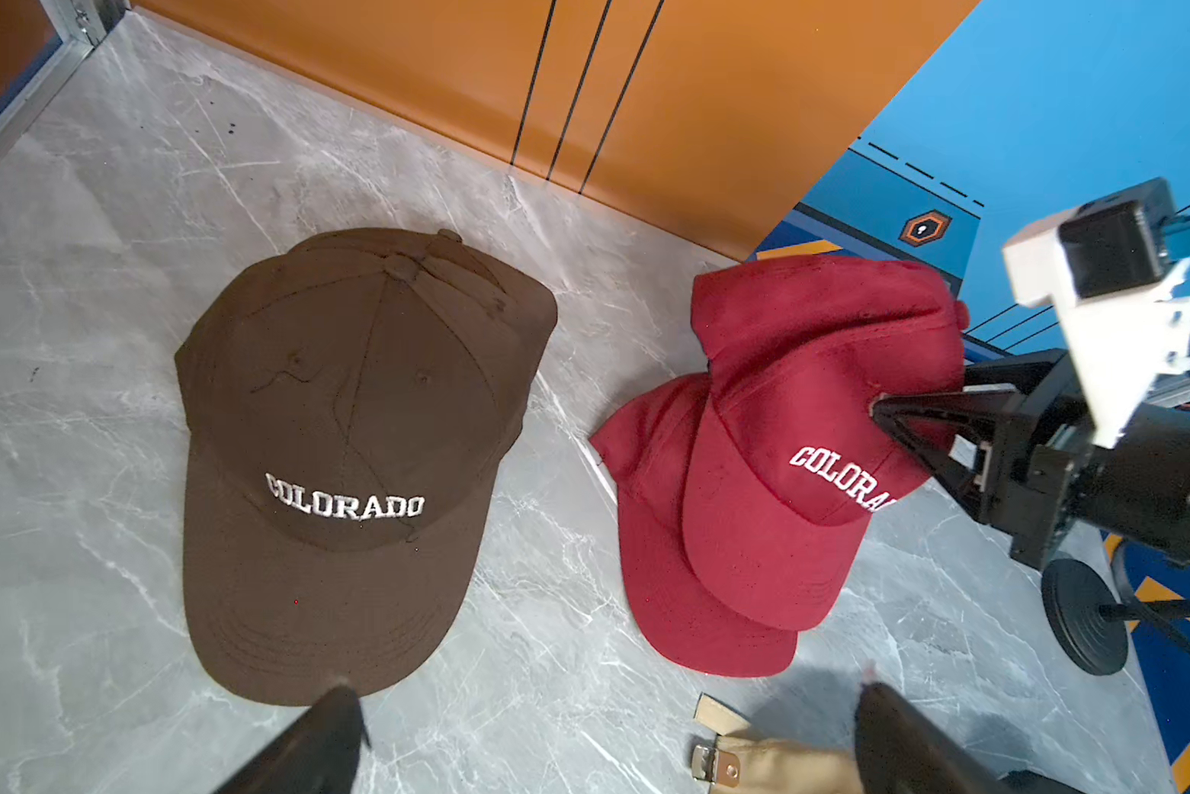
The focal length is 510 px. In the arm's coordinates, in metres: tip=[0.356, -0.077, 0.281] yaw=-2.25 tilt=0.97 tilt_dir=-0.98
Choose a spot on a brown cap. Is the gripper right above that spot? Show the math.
Brown cap: pixel (357, 363)
Where the gripper would land: (441, 692)
Error right in the picture ~ -0.071 m
Error up in the picture ~ 0.131 m
Picture right, in the arm's axes = (cos(yaw), sin(yaw)) = (cos(-2.25), sin(-2.25)) = (-0.628, -0.778)
Picture up, in the arm's axes = (-sin(yaw), cos(yaw)) = (0.778, -0.628)
Move = error right * picture right + error up * picture up = -0.071 * (-0.628, -0.778) + 0.131 * (0.778, -0.628) = (0.147, -0.027) m
New position = tip + move = (0.356, -0.077) + (0.147, -0.027) = (0.503, -0.104) m
Distance to move = sqrt(0.147**2 + (-0.027)**2) = 0.149 m
Lined up (within 0.02 m)? 0.149 >= 0.02, so no
